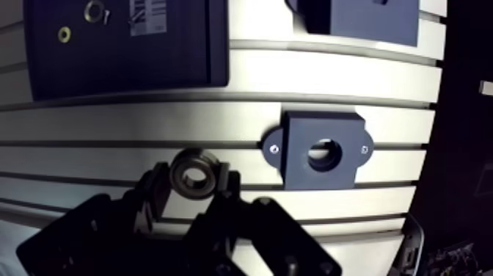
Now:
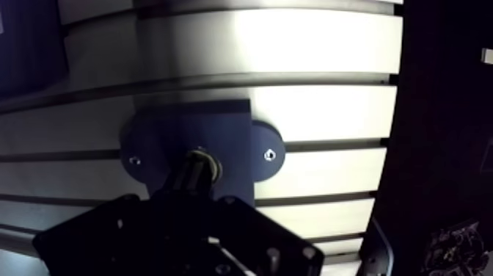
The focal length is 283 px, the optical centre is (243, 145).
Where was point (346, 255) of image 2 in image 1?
[393, 232]
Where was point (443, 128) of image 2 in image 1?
[443, 154]
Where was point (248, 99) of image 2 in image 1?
[355, 112]
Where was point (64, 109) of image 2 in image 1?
[215, 105]
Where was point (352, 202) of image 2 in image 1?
[402, 188]
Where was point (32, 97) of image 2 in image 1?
[179, 91]
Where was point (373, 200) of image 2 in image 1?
[414, 187]
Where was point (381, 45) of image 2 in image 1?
[429, 85]
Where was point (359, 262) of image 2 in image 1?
[402, 236]
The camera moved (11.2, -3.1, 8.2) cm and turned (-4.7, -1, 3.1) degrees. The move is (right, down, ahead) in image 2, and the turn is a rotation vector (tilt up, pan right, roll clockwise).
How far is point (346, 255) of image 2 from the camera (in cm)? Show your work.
In image 1: (393, 232)
Lens distortion: too large to triangulate
Estimated depth ≈ 25.4 cm
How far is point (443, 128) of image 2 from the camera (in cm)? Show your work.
In image 1: (443, 154)
Lens distortion: too large to triangulate
Estimated depth ≈ 121.9 cm
